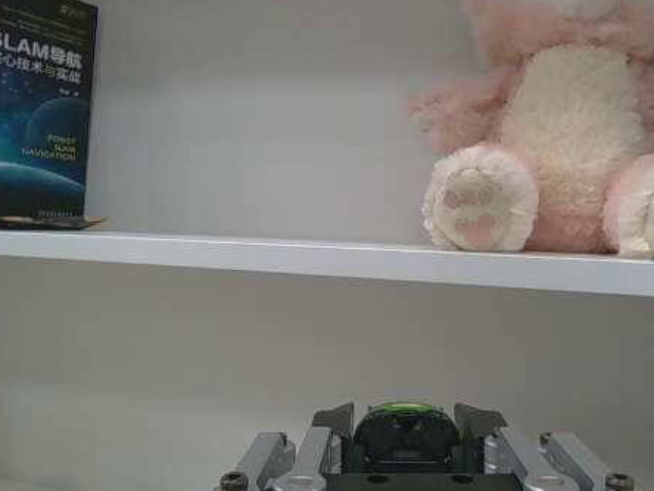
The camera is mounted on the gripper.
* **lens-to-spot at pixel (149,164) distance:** 69.7 centimetres
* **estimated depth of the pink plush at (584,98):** 39.1 centimetres
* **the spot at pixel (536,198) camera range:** 34.1 centimetres
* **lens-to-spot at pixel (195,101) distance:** 67.0 centimetres
